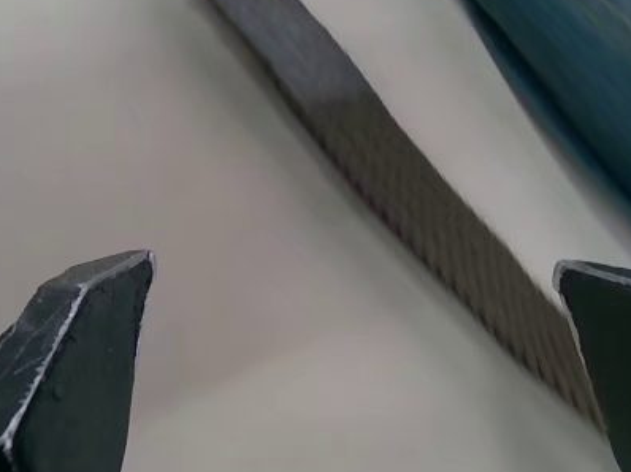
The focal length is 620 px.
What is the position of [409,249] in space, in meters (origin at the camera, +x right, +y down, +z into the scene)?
(0.024, 0.003, 0.158)

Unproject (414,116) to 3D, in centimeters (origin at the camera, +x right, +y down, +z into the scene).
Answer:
(2.9, -3.5, 17.7)

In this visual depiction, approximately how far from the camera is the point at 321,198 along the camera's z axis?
15.7cm

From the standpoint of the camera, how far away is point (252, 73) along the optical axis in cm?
16.5

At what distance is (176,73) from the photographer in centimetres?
15.9

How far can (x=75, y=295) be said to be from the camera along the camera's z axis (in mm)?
76

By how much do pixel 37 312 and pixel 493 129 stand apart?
14.7 cm

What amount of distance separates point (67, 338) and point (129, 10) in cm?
11.8

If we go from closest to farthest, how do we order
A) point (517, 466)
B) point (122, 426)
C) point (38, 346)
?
point (38, 346) → point (122, 426) → point (517, 466)

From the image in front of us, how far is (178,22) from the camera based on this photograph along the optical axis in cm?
16.4

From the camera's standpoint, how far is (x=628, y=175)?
0.184 metres

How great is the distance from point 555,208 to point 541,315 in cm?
3.7

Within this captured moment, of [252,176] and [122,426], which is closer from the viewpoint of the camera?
[122,426]

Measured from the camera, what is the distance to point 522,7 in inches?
7.43

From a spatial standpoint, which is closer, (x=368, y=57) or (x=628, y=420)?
(x=628, y=420)

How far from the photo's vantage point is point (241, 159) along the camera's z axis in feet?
0.508

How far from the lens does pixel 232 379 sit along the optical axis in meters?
0.132

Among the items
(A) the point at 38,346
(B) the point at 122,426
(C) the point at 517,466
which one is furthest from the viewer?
(C) the point at 517,466

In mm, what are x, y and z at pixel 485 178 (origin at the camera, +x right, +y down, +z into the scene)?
(49, -17, 176)

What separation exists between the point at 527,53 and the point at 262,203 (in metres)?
0.102

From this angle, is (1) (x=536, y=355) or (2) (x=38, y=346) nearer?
(2) (x=38, y=346)

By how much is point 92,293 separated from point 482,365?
0.104 m

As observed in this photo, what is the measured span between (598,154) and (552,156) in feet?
0.049
